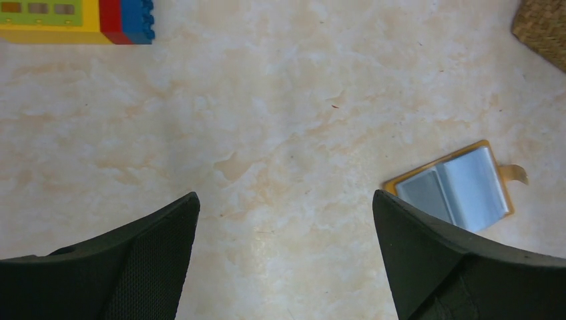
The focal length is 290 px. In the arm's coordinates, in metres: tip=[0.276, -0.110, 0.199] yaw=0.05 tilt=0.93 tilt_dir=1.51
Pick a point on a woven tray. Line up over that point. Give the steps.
Woven tray: pixel (539, 23)
Where the gripper would land: (263, 185)
Offset right in the picture ~ 0.332 m
Offset up in the picture ~ 0.199 m
Picture right, in the arm's axes = (cos(yaw), sin(yaw)) = (cos(0.05), sin(0.05)) = (0.999, 0.050)
Picture up, in the arm's axes = (-sin(yaw), cos(yaw)) = (-0.050, 0.999)
Move = offset right * picture right + offset up * picture up = 0.332 * (0.999, 0.050) + 0.199 * (-0.050, 0.999) = (0.322, 0.215) m
Goal = tip + move = (0.276, -0.110) + (0.322, 0.215) = (0.598, 0.105) m
Length of the move = sqrt(0.322**2 + 0.215**2) = 0.387 m
Lined up before moving (within 0.02 m)? 0.387 >= 0.02, so no
